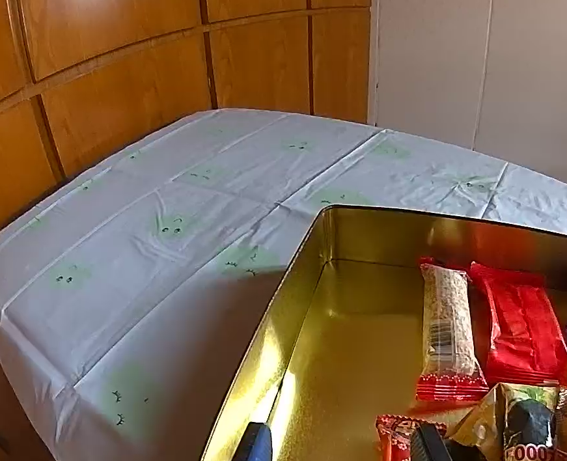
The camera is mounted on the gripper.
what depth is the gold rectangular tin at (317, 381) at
223 mm

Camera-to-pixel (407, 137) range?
536 mm

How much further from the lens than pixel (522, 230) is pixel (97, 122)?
380 mm

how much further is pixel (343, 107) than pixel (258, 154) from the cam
797 mm

